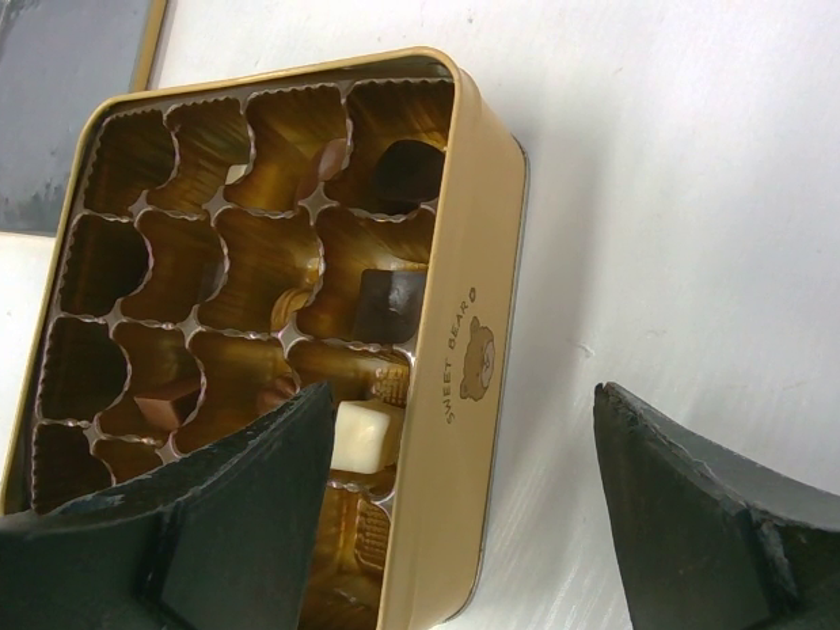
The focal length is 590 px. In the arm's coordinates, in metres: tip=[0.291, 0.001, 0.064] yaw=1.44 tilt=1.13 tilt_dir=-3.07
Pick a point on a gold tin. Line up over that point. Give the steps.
Gold tin: at (201, 254)
Where the gripper would land: (531, 407)
Gap right in the image ≈ -0.126 m
Gap up in the image ≈ 0.062 m
Image right, in the arm's axes = (cos(yaw), sin(yaw)) = (cos(1.44), sin(1.44)) = (0.130, 0.991)
Image up, in the arm's axes = (-sin(yaw), cos(yaw)) = (-0.991, 0.130)
Move = gap right × image right + gap up × image up = -0.126 × (0.130, 0.991) + 0.062 × (-0.991, 0.130) = (-0.078, -0.117) m
New position = tip + move = (0.291, 0.001) + (-0.078, -0.117) = (0.213, -0.116) m
Length of the move = √((-0.078)² + (-0.117)²) = 0.141 m
Lined up before moving (within 0.02 m)? 0.141 ≥ 0.02, so no
